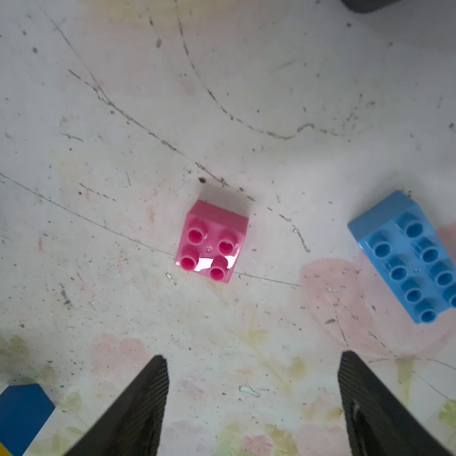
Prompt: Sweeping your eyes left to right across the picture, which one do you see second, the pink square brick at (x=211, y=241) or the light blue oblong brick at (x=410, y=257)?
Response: the light blue oblong brick

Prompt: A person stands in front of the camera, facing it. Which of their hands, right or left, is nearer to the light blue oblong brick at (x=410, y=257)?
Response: left

